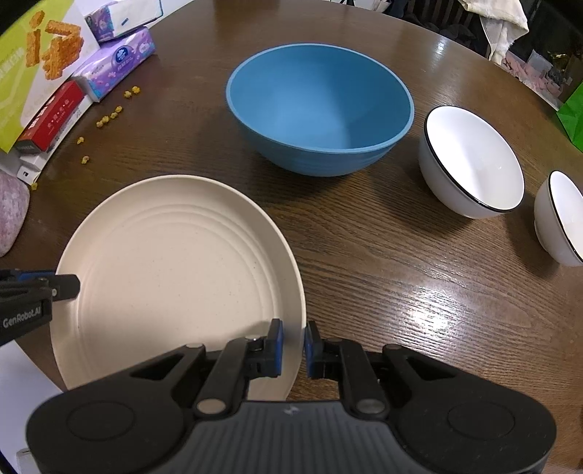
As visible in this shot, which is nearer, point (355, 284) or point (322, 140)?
point (355, 284)

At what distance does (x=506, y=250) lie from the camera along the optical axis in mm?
219

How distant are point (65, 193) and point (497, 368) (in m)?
0.501

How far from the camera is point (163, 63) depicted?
0.968ft

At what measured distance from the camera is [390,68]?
294 mm

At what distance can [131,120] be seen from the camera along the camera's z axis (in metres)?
0.258

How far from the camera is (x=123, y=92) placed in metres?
0.278

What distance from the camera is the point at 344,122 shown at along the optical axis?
243 millimetres

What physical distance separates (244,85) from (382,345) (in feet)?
0.793

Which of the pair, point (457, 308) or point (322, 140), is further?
point (322, 140)

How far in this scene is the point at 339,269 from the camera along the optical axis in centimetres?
21.1

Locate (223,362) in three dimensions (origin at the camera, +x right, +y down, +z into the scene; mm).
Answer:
(-21, 31, 78)

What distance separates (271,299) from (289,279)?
0.058ft

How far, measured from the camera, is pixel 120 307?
16.5cm

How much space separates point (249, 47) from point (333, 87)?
187mm

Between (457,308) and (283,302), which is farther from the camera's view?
(457,308)

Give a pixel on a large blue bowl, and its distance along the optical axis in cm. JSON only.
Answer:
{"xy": [321, 106], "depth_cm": 24.4}

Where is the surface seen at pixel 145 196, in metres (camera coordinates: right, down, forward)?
(-0.103, -0.047, 0.167)
